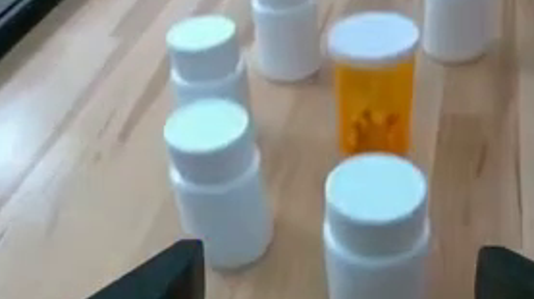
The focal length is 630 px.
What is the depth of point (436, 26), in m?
0.39
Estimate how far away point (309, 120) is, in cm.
36.8
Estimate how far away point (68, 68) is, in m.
0.44
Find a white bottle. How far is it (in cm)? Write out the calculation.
Pixel: (376, 224)
Endpoints: (324, 246), (428, 246)
Apparent size = 428 − 324 = 104 px
Physical size ≈ 3.7 cm
Distance = focal length × physical size / apparent size = 630 × 3.7 / 104 = 22.4 cm
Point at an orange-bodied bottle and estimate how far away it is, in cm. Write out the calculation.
Pixel: (373, 37)
Endpoints: (336, 83), (413, 83)
Apparent size = 413 − 336 = 77 px
Physical size ≈ 3.8 cm
Distance = focal length × physical size / apparent size = 630 × 3.8 / 77 = 31.1 cm
